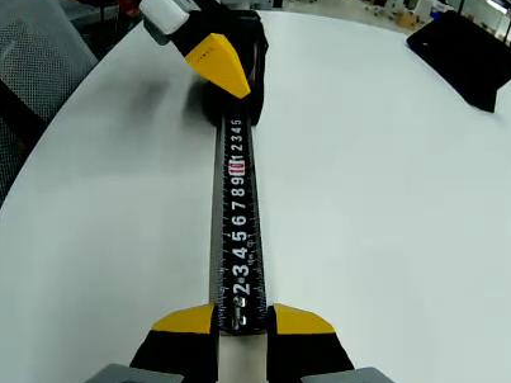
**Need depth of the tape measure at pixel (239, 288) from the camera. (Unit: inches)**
4.5 inches

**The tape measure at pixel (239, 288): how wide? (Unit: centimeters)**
2.3 centimeters

